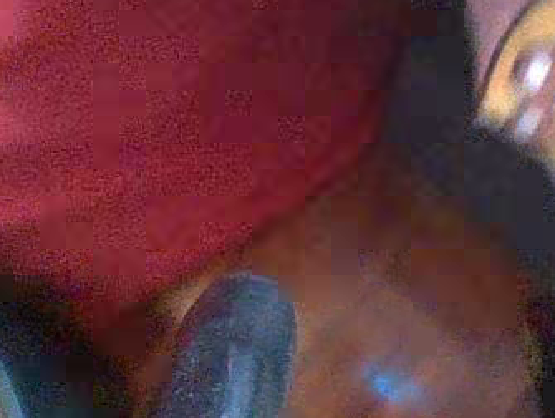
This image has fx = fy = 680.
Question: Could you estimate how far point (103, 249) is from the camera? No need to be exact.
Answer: 489 mm

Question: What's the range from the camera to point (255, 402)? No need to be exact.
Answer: 69 mm

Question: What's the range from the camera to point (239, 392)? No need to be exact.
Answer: 68 mm

